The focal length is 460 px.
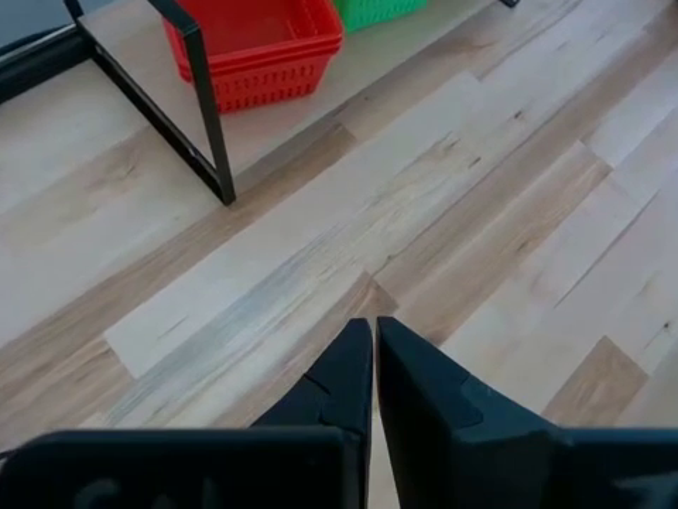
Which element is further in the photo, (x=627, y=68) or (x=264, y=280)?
(x=627, y=68)

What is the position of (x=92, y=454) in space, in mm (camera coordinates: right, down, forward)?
(-19, 16, 35)

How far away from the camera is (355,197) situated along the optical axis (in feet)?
1.318

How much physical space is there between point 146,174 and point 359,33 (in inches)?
8.92

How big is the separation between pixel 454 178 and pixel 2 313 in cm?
38.2

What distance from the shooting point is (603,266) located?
40.8cm

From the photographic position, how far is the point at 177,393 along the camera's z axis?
32.3cm

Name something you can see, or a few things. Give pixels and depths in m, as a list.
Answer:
- wooden tabletop (509,241): 0.405 m

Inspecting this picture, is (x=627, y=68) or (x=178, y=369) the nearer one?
(x=178, y=369)

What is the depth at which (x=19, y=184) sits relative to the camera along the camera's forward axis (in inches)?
14.38

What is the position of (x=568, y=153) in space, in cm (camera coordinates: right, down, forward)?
(22.4, -9.9, 45.0)

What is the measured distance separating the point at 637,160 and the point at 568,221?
0.375 feet

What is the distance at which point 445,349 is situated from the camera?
14.19 inches

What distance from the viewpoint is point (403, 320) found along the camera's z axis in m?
0.365

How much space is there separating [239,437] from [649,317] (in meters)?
0.453

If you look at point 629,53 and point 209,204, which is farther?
point 629,53

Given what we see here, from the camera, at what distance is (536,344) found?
372 mm

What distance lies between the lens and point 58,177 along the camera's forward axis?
1.220ft
